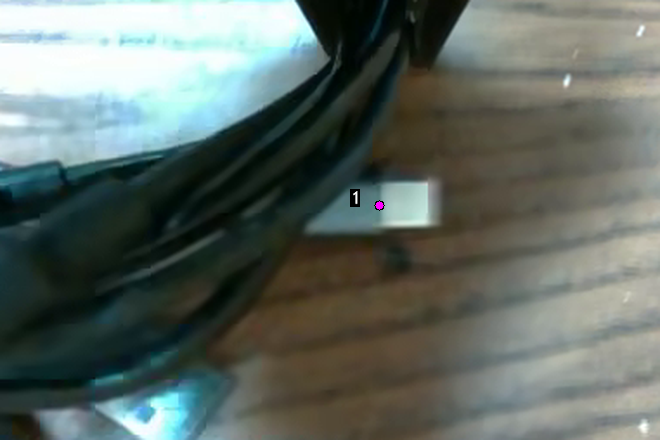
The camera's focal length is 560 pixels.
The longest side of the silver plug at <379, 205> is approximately 0.7 in.
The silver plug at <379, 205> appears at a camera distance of 3.6 in.
